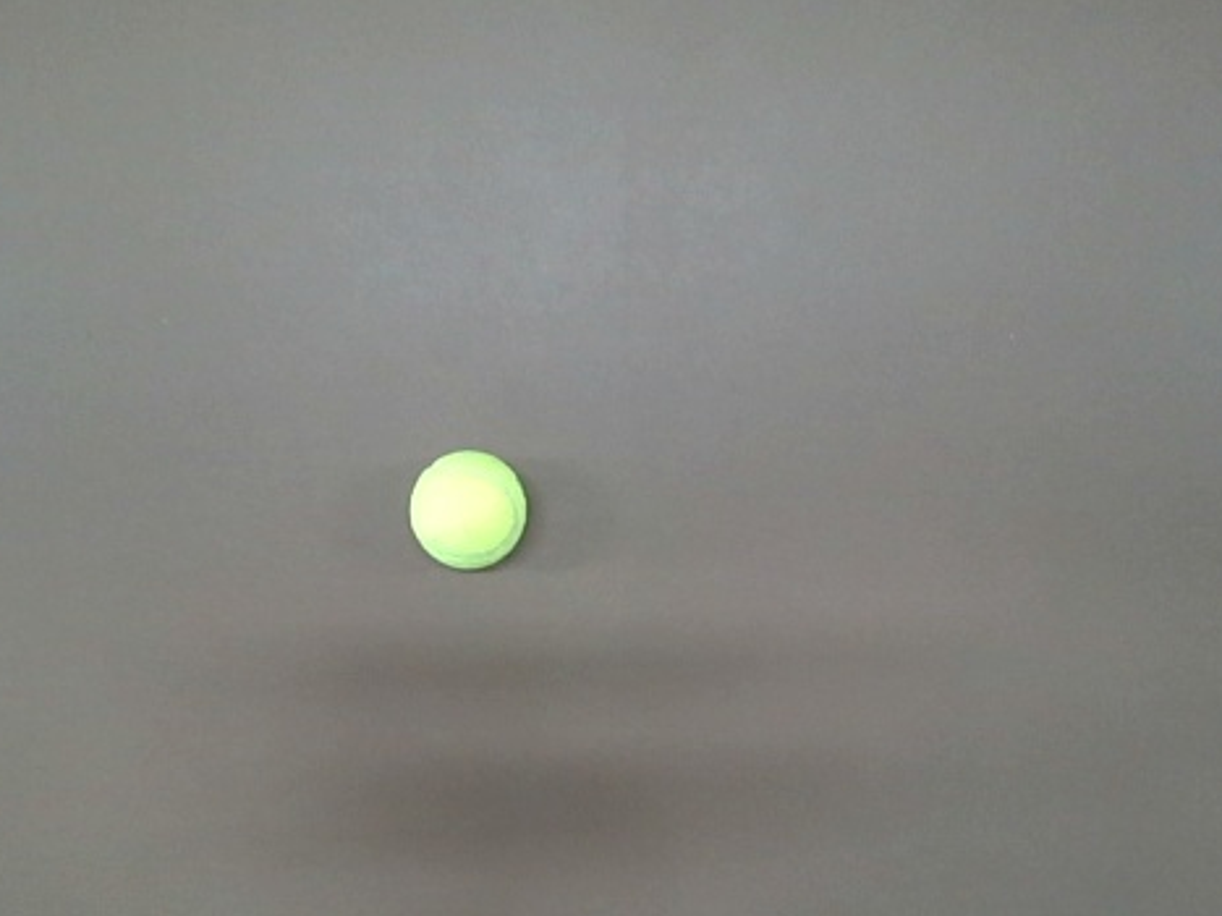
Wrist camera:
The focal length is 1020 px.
Q1. the tennis ball, width
(in millimeters) Roughly is fine.
A1. 64

Q2. What's the distance to the tennis ball from the camera position in millimeters? Roughly is fine.
A2. 555

